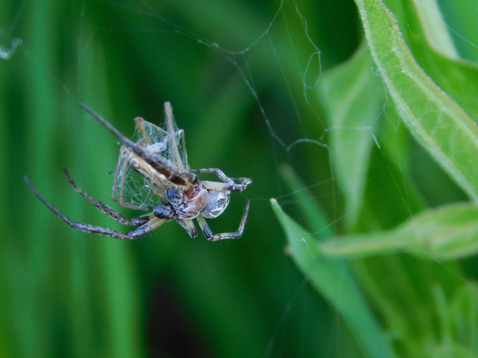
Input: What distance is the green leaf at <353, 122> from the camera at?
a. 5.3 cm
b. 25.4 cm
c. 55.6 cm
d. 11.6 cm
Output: a
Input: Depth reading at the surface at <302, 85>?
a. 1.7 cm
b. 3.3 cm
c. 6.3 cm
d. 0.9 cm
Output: c
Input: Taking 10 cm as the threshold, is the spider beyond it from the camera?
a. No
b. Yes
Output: a
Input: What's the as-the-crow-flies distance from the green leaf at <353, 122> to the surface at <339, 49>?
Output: 1.2 cm.
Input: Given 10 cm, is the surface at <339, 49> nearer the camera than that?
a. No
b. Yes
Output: b
